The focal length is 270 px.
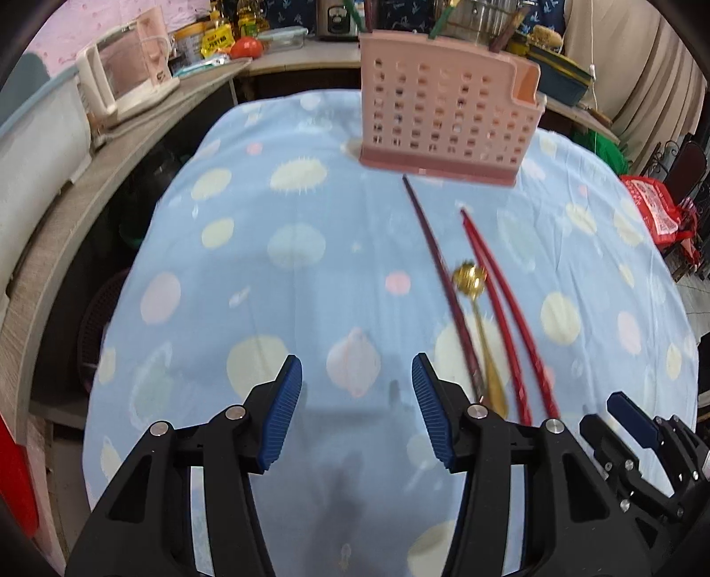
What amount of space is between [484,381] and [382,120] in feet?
0.797

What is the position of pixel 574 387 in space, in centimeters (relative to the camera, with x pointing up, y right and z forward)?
(-7.9, 17.4, 15.3)

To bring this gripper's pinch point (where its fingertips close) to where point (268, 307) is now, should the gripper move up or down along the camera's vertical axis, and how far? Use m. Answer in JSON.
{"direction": "up", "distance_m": 0.021}

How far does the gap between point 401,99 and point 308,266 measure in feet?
0.572

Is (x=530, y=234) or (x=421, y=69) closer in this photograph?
(x=421, y=69)

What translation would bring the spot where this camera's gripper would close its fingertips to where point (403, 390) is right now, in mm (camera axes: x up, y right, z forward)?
(-30, 31, 32)

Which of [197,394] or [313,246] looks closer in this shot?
[197,394]

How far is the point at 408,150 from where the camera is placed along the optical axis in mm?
251

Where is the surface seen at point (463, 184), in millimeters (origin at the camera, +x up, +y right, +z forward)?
(111, 116, 262)

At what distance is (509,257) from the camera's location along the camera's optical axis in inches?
8.44

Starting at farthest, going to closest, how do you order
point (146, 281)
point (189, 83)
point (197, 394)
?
point (189, 83) > point (146, 281) > point (197, 394)

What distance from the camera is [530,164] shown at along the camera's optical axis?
294 millimetres

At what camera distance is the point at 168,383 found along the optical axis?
157 mm

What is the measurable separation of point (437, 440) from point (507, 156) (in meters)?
0.284

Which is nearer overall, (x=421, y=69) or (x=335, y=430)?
(x=335, y=430)

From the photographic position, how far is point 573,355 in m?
0.166

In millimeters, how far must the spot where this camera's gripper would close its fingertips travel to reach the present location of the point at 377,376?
46

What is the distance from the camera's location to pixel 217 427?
67 millimetres

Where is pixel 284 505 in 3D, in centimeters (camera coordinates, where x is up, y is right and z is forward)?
(-13.1, -4.3, 12.2)

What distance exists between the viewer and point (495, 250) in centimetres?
21.8

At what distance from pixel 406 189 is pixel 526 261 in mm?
135

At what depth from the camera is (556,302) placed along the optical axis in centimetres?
19.1

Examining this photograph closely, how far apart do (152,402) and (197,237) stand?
15.6cm

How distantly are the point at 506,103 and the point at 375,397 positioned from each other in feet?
0.893

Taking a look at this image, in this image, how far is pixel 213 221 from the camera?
0.238 metres

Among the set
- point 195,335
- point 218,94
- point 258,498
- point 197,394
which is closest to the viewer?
point 258,498

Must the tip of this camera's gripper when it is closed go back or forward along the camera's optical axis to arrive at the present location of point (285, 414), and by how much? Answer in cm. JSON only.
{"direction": "back", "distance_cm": 3.7}
